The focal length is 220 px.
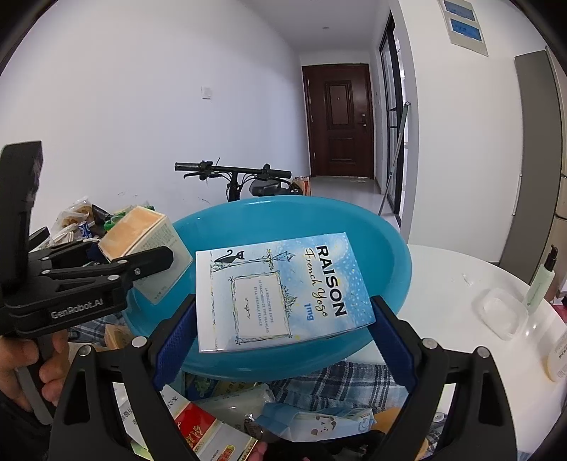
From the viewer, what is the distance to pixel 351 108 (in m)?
3.204

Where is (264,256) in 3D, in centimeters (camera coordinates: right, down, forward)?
(-0.9, 1.0, 11.2)

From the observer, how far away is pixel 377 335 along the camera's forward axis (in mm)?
90

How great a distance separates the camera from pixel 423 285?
27.9cm

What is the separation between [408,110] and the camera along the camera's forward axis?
112.1 centimetres

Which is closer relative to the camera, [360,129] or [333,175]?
[360,129]

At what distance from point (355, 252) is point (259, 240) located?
0.583 feet

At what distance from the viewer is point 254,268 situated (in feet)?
0.353

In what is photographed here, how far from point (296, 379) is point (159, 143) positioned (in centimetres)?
106.1

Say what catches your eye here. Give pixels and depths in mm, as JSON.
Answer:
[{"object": "light-blue RAISON box", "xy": [280, 287], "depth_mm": 103}, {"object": "plaid shirt", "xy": [340, 379], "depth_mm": 176}]

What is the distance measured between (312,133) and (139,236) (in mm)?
4042

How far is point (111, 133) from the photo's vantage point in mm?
578

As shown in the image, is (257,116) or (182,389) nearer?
(182,389)

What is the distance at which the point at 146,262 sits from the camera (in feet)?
0.428

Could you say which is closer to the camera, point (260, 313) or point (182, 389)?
point (260, 313)

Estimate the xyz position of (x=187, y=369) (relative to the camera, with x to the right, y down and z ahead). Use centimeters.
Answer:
(-6.1, 8.5, 11.2)

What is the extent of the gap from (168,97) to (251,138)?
37.75 inches

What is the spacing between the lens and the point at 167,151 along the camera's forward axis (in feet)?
2.960
